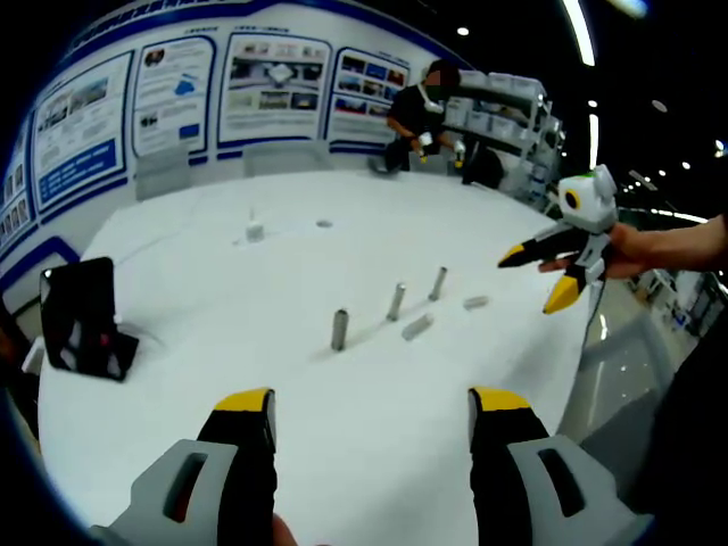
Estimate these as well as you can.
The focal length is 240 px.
When point (383,125) and point (380,74) are compared by distance to the camera, the closer is point (380,74).
Straight-line distance, point (380,74) to point (321,118): 0.86 metres.
Comparing point (378,373) and point (521,213), the smaller distance from the camera belongs to point (378,373).
From where the picture was taken, point (275,126) is about 1.68 metres away.
Of point (257,225) and point (321,118), the lower depth value goes to point (257,225).
